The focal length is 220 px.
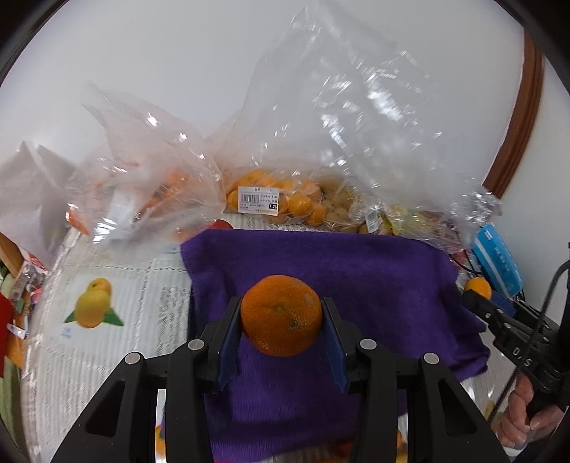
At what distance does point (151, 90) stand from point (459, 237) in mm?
533

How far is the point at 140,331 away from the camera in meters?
0.170

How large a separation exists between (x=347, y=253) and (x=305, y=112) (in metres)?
0.171

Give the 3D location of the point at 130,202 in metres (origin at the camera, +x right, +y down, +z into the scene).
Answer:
(-0.174, -0.052, 0.205)

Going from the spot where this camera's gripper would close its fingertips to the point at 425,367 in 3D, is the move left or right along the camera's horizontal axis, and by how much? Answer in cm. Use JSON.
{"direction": "right", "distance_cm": 5.3}

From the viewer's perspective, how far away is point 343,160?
9.43 inches

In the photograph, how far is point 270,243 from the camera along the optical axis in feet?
0.782

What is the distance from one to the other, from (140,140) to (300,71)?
5.73 inches

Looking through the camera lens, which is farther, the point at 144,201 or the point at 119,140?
the point at 144,201

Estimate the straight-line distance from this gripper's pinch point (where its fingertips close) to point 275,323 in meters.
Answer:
0.038

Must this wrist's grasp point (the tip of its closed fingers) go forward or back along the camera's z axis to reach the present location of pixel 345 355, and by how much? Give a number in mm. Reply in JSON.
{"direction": "back", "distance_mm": 59}

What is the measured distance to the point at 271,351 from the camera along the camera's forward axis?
0.098 m

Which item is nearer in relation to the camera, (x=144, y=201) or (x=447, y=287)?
(x=144, y=201)

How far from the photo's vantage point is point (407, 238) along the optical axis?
0.916 feet

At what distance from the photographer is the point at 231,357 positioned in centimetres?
8.4

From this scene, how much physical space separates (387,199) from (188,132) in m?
0.247

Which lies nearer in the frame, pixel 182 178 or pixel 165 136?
pixel 165 136

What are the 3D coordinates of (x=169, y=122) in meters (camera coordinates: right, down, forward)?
(-0.096, -0.107, 0.148)

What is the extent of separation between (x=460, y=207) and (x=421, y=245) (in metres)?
0.129

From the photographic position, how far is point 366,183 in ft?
0.831

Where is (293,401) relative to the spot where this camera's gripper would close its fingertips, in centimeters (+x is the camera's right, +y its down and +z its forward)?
(1.0, 9.6, 2.3)

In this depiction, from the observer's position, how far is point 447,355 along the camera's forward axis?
0.617ft

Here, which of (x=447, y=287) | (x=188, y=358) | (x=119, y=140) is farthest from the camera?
(x=447, y=287)

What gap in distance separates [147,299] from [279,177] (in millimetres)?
206

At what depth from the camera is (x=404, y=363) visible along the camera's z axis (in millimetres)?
65

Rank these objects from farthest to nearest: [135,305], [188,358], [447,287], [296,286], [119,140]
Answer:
[447,287] > [135,305] > [119,140] > [296,286] > [188,358]

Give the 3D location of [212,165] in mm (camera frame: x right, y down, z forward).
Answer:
(-57, -68, 167)
